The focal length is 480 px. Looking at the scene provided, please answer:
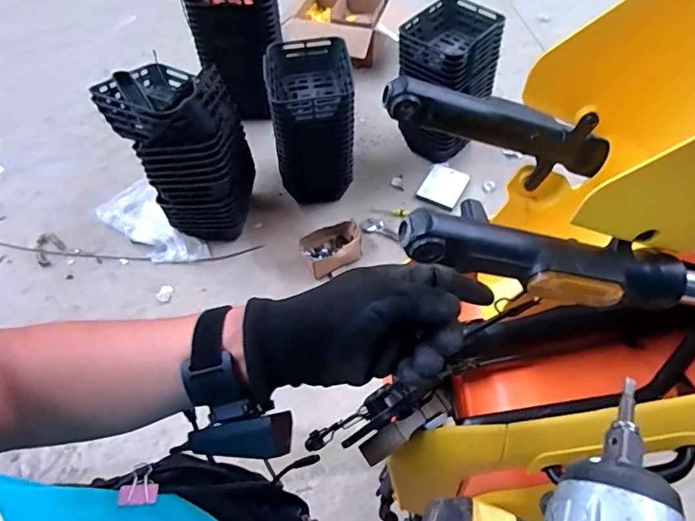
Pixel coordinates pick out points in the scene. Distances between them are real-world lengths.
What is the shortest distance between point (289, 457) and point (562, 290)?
1188 mm

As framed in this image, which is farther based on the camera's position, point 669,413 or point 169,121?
point 169,121

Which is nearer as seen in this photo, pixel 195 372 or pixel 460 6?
pixel 195 372

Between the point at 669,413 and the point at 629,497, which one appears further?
the point at 669,413

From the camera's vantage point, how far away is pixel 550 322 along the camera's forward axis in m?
0.544

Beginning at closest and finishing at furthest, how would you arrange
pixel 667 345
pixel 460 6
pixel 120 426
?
pixel 120 426 → pixel 667 345 → pixel 460 6

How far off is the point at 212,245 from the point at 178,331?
4.959 ft

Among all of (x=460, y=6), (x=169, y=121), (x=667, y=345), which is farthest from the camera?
(x=460, y=6)

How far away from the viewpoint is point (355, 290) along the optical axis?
30.7cm

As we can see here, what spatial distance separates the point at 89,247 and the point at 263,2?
1079 mm

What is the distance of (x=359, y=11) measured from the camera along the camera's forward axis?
239.1 centimetres

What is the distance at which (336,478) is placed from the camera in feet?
4.274

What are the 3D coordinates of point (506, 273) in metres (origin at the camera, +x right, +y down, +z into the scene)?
(0.106, 0.009, 0.317)

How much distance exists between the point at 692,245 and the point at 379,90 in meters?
2.011

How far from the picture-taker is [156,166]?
150.3cm

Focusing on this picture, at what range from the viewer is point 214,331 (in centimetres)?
32.9

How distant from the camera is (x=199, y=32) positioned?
1791 millimetres

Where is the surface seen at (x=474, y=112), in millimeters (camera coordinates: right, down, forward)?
(104, -120, 391)

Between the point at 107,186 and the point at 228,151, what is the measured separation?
68.6 centimetres

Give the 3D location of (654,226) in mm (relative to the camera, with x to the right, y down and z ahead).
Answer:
(205, -23, 314)

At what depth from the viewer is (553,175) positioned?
0.445 metres

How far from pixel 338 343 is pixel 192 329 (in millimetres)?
104

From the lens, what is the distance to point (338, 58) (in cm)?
160.6
